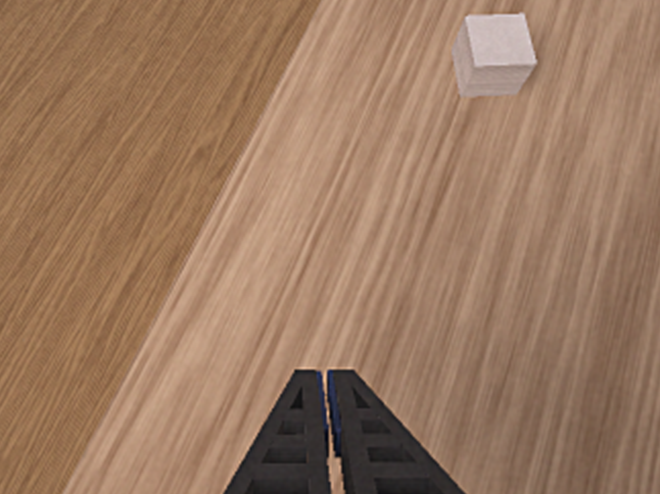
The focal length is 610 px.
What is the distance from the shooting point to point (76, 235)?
34.56 inches

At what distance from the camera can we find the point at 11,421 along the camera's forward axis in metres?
0.807

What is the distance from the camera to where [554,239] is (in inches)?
10.32

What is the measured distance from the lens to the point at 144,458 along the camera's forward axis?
9.04 inches

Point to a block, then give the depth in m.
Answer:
(493,56), 0.255 m

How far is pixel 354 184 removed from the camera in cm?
26.3

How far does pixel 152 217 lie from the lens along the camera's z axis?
0.893 metres
